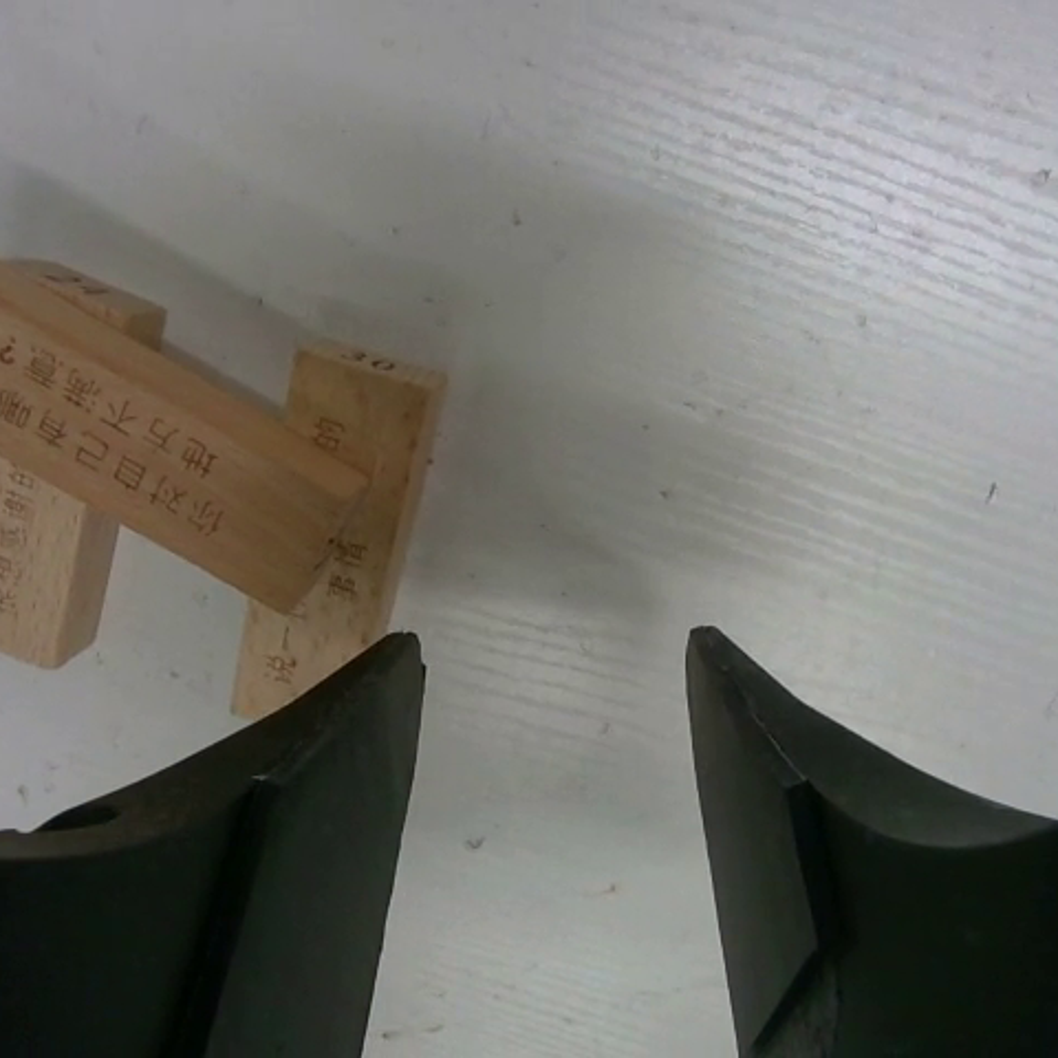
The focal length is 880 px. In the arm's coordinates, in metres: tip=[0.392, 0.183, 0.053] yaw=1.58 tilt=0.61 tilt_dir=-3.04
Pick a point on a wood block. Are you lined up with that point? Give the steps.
Wood block: at (3, 362)
Spot straight below the gripper: (565, 599)
Offset right in the picture ≈ -0.085 m
Offset up in the picture ≈ 0.049 m
Picture right, in the arm's axes = (cos(yaw), sin(yaw)) = (cos(1.58), sin(1.58)) = (-0.009, 1.000)
Picture up, in the arm's axes = (-sin(yaw), cos(yaw)) = (-1.000, -0.009)
Move = offset right × picture right + offset up × picture up = -0.085 × (-0.009, 1.000) + 0.049 × (-1.000, -0.009) = (-0.048, -0.085) m
Goal = tip + move = (0.392, 0.183) + (-0.048, -0.085) = (0.344, 0.098) m
Distance to move = √((-0.048)² + (-0.085)²) = 0.098 m
Lined up (within 0.02 m)? 0.098 ≥ 0.02, so no
